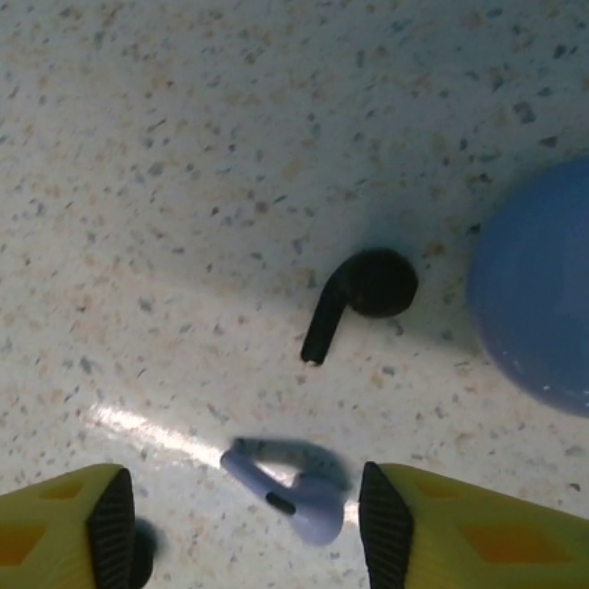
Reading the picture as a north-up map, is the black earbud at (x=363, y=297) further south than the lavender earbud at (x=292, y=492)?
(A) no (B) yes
A
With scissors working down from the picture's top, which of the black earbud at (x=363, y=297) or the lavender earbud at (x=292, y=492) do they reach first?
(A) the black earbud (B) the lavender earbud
A
